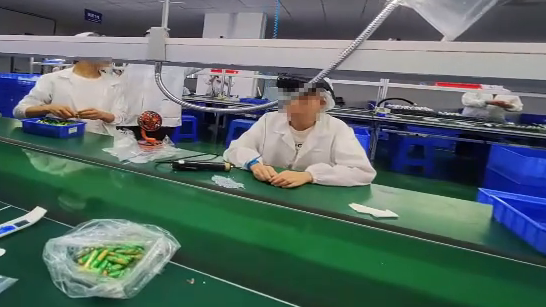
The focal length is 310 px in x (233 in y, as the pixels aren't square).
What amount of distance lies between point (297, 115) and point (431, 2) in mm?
778

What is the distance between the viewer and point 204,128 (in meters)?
5.220

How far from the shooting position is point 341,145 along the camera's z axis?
1213 millimetres

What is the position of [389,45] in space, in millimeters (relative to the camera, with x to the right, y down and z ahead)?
(152, -189, 425)

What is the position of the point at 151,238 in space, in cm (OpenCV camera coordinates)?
(-18.6, 17.1, 49.1)

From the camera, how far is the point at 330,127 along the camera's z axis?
1.238 meters

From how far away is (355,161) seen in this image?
1.188 metres

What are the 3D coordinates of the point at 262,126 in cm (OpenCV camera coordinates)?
(-4.3, -14.4, 128.7)

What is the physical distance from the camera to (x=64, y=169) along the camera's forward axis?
1.630 metres

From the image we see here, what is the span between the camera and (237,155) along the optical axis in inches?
45.52

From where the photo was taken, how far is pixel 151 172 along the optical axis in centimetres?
98.4

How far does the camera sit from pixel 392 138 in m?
4.237

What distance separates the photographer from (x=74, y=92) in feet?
4.460
